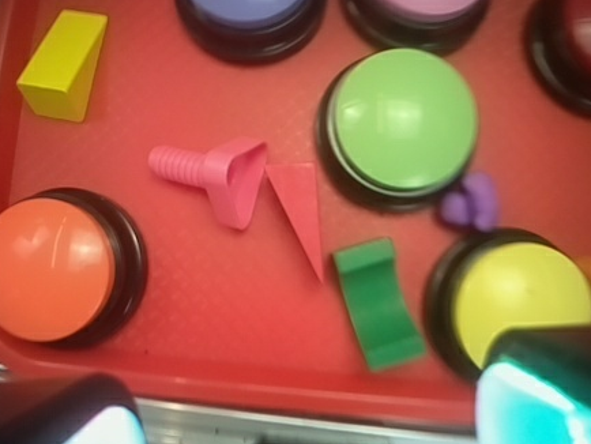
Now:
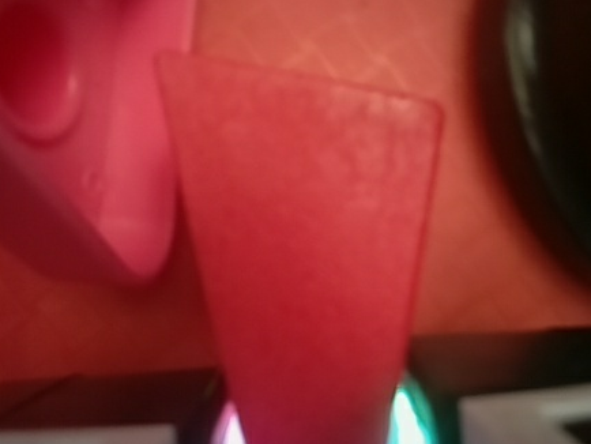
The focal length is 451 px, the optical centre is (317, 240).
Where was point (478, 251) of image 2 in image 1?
[328, 192]
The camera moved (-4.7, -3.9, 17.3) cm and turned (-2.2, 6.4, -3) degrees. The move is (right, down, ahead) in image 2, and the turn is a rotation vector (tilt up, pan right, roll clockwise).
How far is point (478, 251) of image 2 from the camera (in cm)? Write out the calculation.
In image 1: (328, 192)
Lens distortion: small
Corrected for the turn = (328, 192) rotated by (2.2, -6.4, 3) degrees = (280, 174)
Shift in x = 280 − 478 = -198 px
Pixels from centre = 280 − 317 = -37 px
Depth = (focal length × move right − pixels from centre × move ahead) ÷ shift = (451 × (-4.7) − (-37) × 17.3) ÷ (-198) = (-2119.7 − (-640.1)) ÷ (-198) = -1479.6 ÷ (-198) = 7.5 cm
